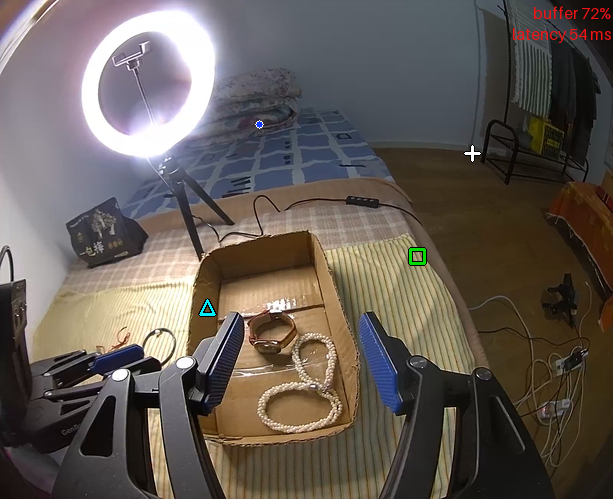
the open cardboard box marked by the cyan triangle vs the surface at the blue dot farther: surface at the blue dot
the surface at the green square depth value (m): 0.34
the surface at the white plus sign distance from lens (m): 1.42
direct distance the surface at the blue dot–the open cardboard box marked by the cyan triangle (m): 0.97
